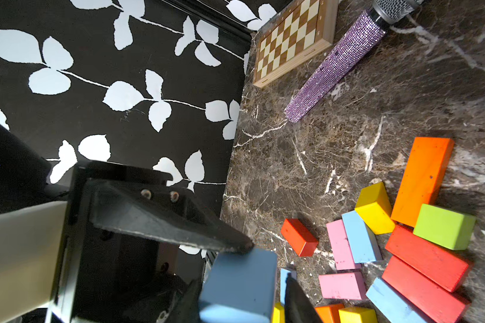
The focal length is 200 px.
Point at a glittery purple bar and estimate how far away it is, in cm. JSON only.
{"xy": [365, 33], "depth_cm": 26.0}
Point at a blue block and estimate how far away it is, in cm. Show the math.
Position in the image: (237, 298)
Edges: (201, 291), (274, 298)
Size in the image = √((274 − 201)² + (298 − 291)²) = 73 px
Actual size ≈ 2.8 cm
Distance = focal length × actual size / size in the image = 200 × 2.8 / 73 = 7.7 cm
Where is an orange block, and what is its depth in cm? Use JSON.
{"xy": [429, 156], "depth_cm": 20.2}
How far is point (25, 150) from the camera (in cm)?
14.0
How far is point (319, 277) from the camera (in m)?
0.298
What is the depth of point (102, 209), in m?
0.097
